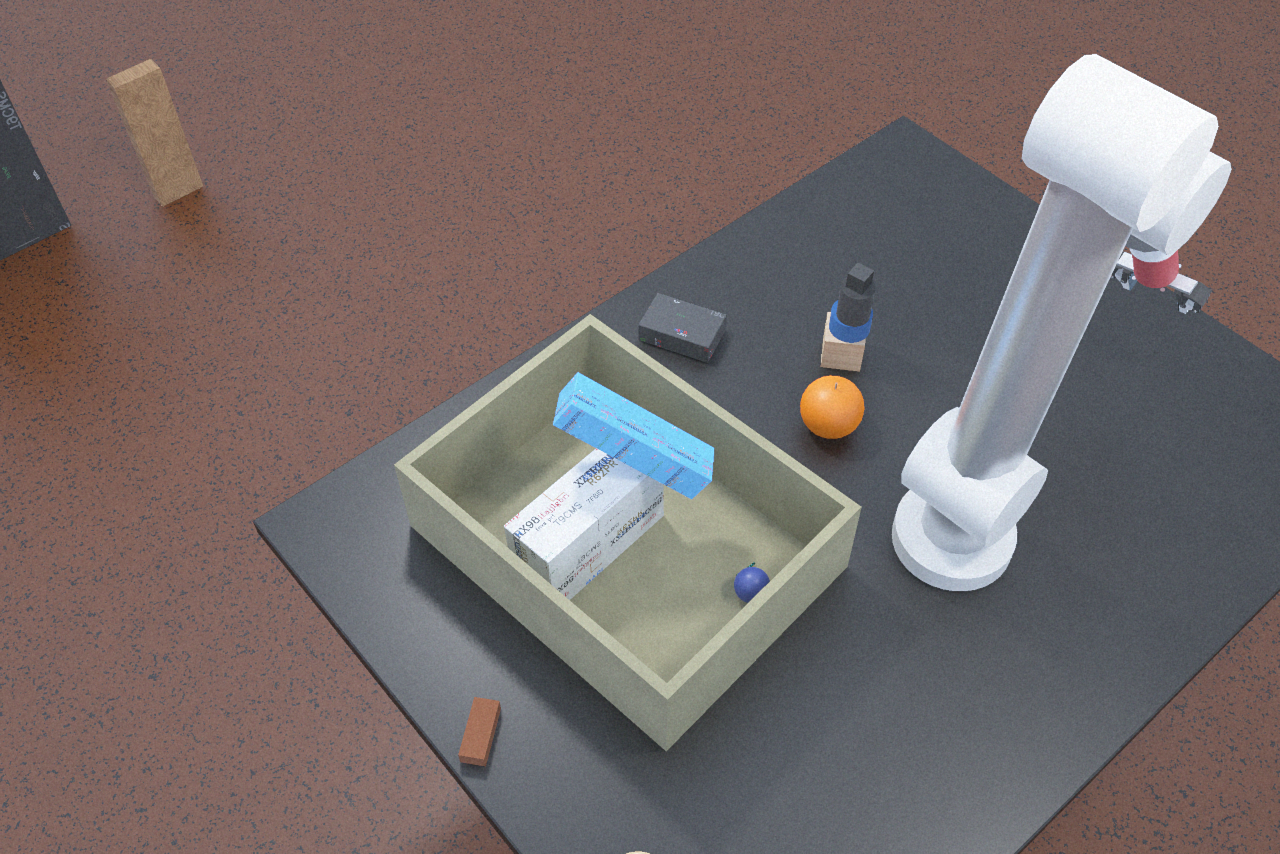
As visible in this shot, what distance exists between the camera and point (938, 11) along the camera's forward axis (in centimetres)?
323.8

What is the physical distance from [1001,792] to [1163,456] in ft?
1.609

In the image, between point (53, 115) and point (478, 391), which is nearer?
point (478, 391)

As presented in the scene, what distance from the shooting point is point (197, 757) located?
204.0 cm

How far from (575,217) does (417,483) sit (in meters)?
1.521

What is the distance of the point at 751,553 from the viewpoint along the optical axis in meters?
1.443

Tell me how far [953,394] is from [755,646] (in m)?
0.455

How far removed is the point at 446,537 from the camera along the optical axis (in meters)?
1.400

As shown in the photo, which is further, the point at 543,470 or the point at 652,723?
the point at 543,470

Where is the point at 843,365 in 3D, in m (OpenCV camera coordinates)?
(0.255, -0.077, 1.604)

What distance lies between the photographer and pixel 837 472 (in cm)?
151.4

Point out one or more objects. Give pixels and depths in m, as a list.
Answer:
- box (682,327): 1.615 m
- cylinder (854,305): 1.521 m

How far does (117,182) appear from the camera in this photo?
2.867 metres

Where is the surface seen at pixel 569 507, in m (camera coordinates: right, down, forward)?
(-0.075, 0.085, 1.358)

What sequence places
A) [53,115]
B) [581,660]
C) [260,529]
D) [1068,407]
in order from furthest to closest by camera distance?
1. [53,115]
2. [1068,407]
3. [260,529]
4. [581,660]

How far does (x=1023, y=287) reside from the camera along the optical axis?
1.139 metres

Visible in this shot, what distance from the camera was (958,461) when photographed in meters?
1.304

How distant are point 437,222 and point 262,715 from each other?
45.83 inches
